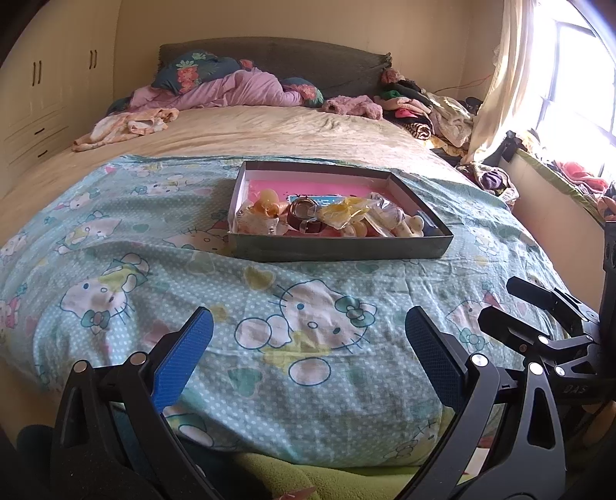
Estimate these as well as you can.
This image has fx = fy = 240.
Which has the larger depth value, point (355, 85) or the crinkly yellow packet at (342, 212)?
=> point (355, 85)
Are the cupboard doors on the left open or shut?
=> The cupboard doors are shut.
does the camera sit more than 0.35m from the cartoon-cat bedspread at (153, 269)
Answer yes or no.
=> no
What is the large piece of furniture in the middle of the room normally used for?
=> It is normally used for sleeping on.
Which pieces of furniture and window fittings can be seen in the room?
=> Bed, cupboards, curtain
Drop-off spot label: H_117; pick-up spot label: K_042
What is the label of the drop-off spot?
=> H_117
